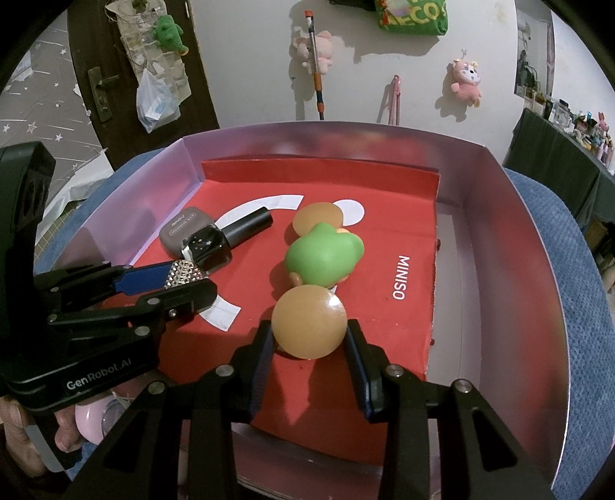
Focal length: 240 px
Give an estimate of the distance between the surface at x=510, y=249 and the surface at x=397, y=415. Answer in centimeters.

11.3 centimeters

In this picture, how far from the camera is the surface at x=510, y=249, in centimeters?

9.8 centimeters

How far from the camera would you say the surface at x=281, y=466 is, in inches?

3.4 inches

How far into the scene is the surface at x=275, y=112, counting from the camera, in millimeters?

1157 millimeters

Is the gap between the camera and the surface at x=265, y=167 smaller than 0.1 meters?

no

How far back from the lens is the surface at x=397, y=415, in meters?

0.056 meters

